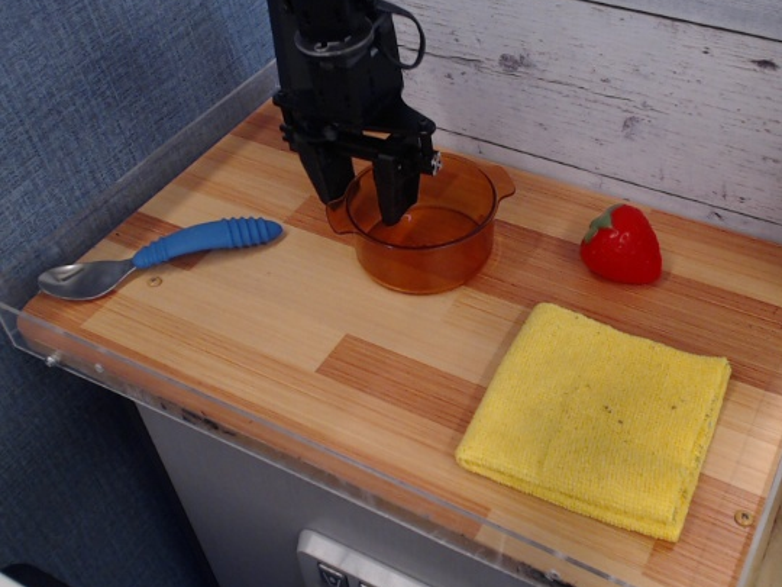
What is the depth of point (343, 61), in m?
0.443
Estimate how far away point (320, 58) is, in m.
0.437
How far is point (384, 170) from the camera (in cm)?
47.8
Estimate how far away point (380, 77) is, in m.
0.471
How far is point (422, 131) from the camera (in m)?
0.458
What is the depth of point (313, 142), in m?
0.492
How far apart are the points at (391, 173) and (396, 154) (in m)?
0.011
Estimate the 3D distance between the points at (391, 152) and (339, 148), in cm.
4.1
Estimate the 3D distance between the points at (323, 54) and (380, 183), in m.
0.080
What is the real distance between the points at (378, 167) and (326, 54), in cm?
6.9
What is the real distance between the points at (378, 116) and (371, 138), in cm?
2.1
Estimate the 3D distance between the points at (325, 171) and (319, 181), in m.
0.007
